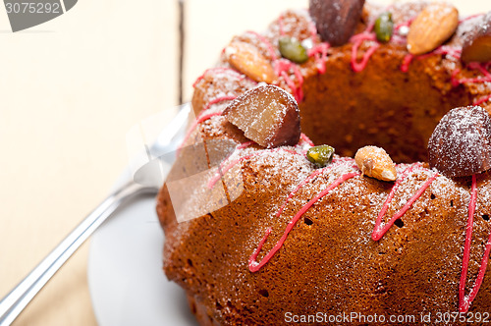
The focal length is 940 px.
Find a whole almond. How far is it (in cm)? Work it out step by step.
Pixel: (249, 62)
Endpoints: (228, 45), (274, 80)
Size in pixels = √((274 - 228)² + (80 - 45)²) = 58 px
Physical size ≈ 2.1 cm
Distance from the camera = focal length · physical size / size in pixels = 940 · 2.1 / 58 = 34.0 cm
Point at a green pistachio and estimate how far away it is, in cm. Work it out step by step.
Pixel: (384, 27)
Endpoints: (383, 42), (385, 12)
Size in pixels = √((385 - 383)² + (42 - 12)²) = 30 px
Physical size ≈ 1.2 cm
Distance from the camera = focal length · physical size / size in pixels = 940 · 1.2 / 30 = 37.6 cm
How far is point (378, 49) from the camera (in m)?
0.364
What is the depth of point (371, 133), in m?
0.389
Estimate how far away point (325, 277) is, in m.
0.314
